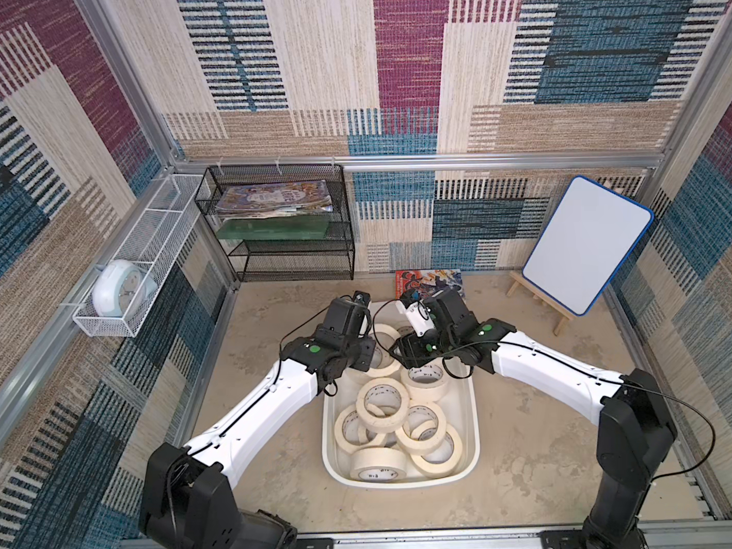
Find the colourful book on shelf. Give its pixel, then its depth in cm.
(302, 197), 87.2 cm
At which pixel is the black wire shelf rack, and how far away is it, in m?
(295, 218), 0.831 m
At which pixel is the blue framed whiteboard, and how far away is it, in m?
(590, 228), 0.877 m
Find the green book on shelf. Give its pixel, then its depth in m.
(299, 226), 1.029 m
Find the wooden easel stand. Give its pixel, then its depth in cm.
(530, 288), 109.2 cm
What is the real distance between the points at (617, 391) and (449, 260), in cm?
81.2
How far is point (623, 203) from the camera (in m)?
0.883
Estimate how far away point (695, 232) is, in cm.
89.4
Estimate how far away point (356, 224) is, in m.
1.139
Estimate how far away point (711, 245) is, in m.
0.853
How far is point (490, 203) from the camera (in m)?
1.095
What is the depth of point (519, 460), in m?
0.871
